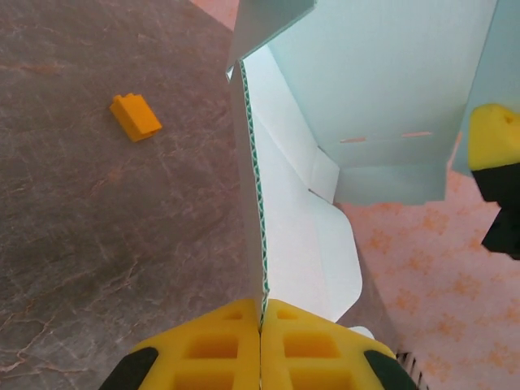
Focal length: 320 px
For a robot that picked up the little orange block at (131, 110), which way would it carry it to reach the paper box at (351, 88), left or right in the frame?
right

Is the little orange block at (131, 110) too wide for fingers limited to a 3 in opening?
no

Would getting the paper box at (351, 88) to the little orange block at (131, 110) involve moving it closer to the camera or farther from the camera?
farther

